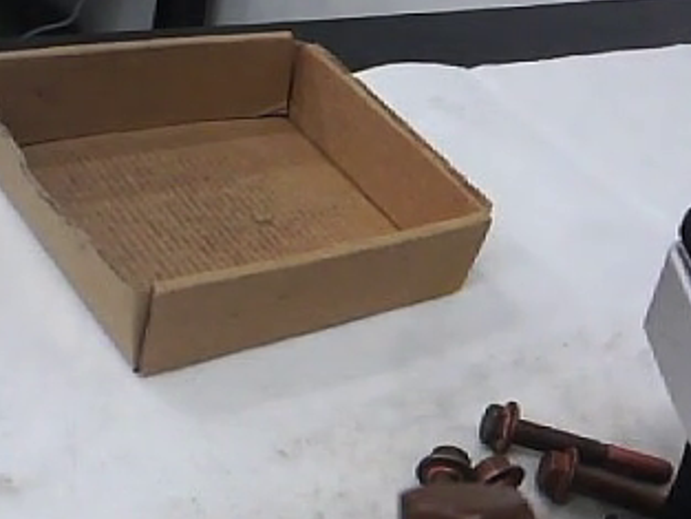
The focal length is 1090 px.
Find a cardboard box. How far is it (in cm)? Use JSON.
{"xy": [228, 199], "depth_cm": 47.1}
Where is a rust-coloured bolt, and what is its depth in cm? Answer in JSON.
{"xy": [504, 431], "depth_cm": 39.0}
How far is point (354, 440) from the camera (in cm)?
38.4
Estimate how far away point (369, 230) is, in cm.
48.3
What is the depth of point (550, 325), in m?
0.468
